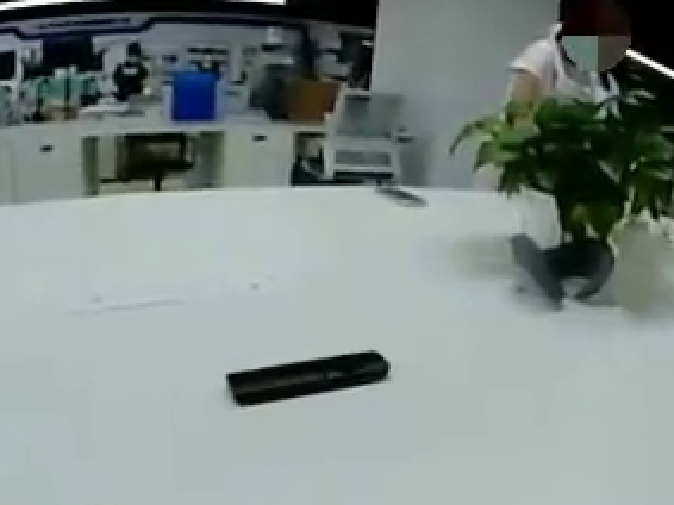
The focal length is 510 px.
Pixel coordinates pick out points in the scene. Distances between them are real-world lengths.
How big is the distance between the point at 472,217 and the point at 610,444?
73.1 centimetres

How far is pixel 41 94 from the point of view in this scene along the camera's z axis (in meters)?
4.02

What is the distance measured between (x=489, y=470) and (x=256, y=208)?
0.74m

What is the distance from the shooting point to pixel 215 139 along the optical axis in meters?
2.73

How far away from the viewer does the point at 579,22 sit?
122.9 centimetres

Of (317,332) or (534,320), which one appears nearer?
(317,332)

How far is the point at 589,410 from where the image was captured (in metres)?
0.42

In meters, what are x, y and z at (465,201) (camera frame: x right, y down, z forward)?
(0.324, -0.131, 1.241)

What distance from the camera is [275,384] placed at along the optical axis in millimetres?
420

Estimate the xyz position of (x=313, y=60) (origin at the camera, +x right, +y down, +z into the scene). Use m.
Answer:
(-0.240, -2.029, 5.065)

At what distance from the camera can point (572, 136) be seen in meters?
0.70

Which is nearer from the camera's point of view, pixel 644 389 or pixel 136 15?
pixel 644 389

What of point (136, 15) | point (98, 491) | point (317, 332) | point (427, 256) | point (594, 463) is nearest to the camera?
point (98, 491)

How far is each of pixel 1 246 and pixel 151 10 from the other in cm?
484.3

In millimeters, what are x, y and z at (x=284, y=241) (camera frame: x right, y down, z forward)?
(-84, -17, 809)

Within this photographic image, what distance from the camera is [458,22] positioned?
2.54 meters

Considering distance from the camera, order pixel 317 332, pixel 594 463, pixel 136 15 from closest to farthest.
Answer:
pixel 594 463 < pixel 317 332 < pixel 136 15

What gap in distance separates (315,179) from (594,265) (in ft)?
7.46

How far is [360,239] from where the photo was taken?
2.792ft

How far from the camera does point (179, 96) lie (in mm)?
2818

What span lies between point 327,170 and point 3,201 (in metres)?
1.77

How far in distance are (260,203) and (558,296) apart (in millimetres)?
610

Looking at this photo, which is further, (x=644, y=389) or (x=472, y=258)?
(x=472, y=258)
